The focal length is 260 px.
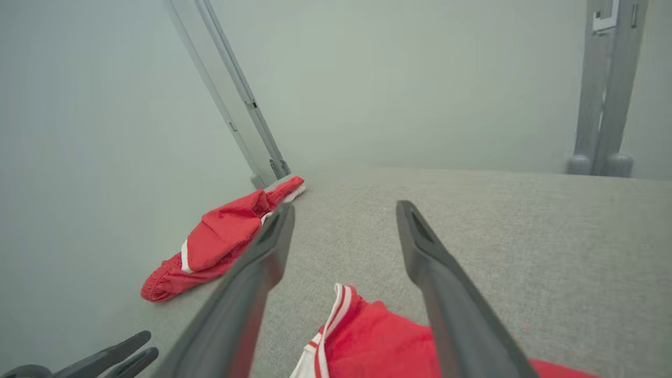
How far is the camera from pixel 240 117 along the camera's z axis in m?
1.014

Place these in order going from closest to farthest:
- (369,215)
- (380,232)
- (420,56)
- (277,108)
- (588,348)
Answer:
1. (588,348)
2. (380,232)
3. (369,215)
4. (420,56)
5. (277,108)

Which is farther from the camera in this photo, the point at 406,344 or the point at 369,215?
the point at 369,215

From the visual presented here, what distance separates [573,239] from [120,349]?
0.417 metres

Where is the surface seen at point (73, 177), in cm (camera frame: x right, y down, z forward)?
(-66.0, -2.5, 62.6)

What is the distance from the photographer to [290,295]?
279 mm

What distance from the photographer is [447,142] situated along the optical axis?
671mm

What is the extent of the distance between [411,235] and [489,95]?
0.599m

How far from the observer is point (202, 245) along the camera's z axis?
0.360 m

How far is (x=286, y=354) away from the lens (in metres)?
0.226

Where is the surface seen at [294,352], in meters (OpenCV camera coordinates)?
(-0.037, 0.145, 0.225)

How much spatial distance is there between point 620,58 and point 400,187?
0.440 meters

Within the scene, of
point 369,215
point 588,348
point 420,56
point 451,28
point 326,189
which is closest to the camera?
point 588,348

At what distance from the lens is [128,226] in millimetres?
747

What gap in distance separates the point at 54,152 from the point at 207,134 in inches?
16.17

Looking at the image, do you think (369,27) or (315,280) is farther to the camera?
(369,27)

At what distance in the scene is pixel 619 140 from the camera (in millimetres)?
472

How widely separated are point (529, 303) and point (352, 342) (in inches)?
5.31

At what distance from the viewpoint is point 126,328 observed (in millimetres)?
351

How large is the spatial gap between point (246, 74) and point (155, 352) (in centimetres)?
89.9

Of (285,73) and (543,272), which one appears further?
(285,73)

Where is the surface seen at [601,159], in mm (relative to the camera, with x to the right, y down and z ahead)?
(538, -56, 506)

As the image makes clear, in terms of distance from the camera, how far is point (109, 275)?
2.282ft
